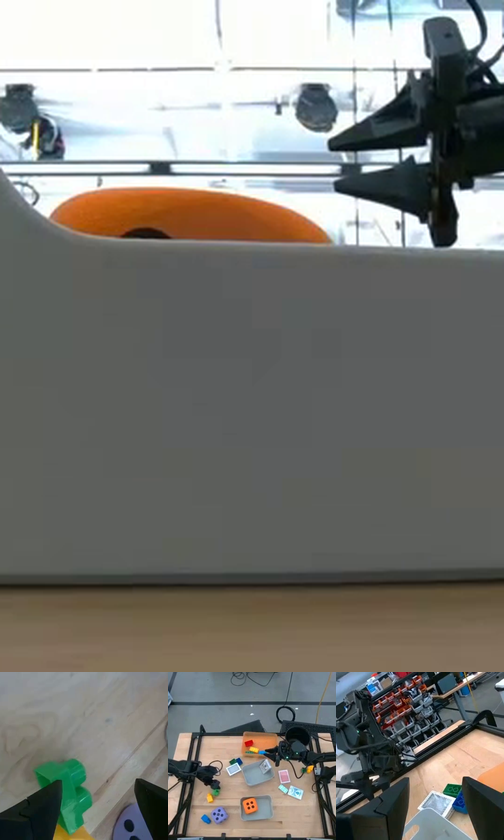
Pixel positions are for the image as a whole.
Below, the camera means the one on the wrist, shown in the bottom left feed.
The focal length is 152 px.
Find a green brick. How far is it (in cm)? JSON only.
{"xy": [66, 791], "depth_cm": 12.2}
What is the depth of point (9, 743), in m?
0.12
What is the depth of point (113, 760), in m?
0.19
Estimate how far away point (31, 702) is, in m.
0.12
